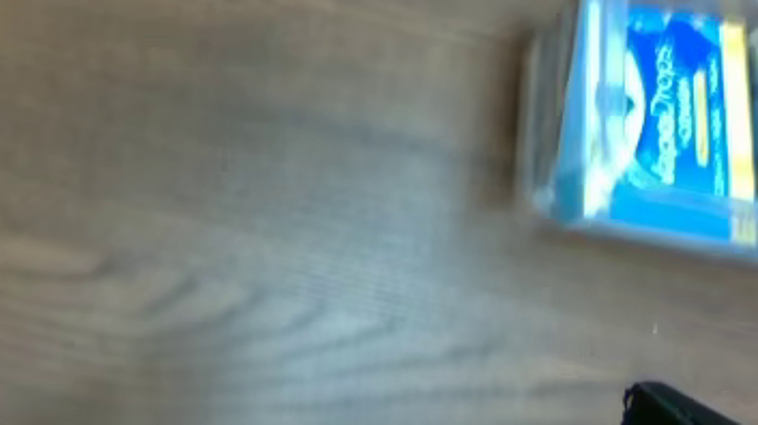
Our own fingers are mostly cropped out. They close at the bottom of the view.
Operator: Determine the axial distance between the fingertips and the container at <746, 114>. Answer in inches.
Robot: 9.2in.
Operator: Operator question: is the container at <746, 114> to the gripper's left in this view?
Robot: No.
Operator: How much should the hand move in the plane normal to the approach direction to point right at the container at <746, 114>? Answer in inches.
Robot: Right 8.6in, then down 2.1in.
